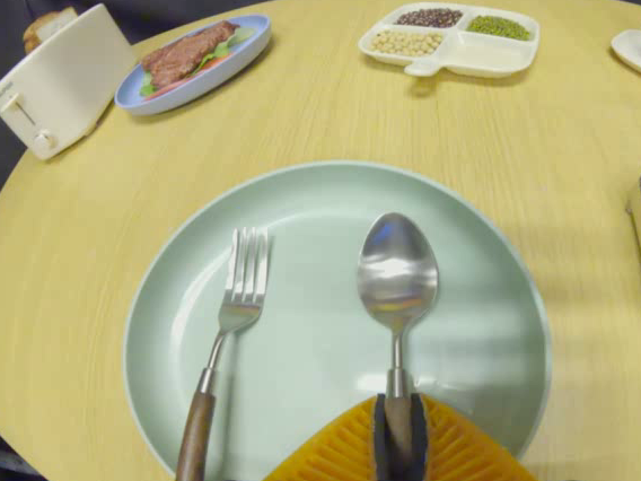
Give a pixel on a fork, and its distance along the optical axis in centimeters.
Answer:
[243, 306], 17.6 centimeters

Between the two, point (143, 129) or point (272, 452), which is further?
point (143, 129)

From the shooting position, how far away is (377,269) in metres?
0.159

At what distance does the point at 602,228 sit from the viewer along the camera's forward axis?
0.488 ft

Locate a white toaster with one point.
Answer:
(59,84)

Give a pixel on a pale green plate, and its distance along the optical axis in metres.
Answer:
[471, 304], 0.144 metres

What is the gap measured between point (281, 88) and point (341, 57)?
0.070 metres

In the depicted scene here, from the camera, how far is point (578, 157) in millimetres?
176

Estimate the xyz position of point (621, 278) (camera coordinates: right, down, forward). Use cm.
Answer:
(14.4, 2.2, 13.2)

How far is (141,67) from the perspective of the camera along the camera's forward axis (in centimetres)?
36.4

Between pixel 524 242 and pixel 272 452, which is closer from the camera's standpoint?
pixel 272 452

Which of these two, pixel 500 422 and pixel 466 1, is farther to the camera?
pixel 466 1

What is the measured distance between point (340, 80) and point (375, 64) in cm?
3.7

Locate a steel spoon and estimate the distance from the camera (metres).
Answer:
(397, 281), 0.153 metres

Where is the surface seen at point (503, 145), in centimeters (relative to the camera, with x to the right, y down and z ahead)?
(11.1, -7.0, 19.8)

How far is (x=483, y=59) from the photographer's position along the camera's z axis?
237mm

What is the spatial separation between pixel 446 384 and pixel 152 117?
374mm

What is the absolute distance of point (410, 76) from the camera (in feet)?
0.859

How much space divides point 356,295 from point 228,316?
64 mm

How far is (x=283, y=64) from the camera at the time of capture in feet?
1.057

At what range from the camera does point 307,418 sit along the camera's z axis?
0.143 meters
